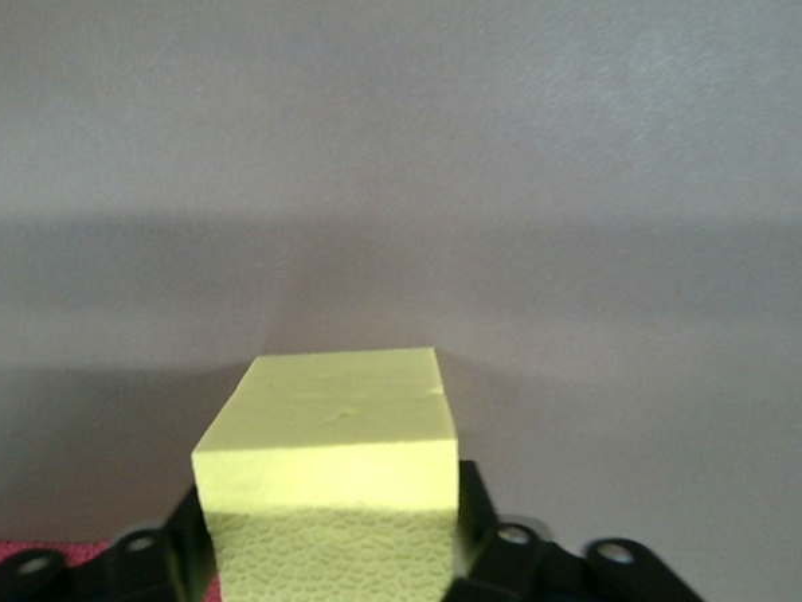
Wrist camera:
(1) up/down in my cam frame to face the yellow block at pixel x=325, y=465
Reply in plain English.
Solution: That's a move up.
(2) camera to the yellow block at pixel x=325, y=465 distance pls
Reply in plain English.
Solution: Close to 0.115 meters.
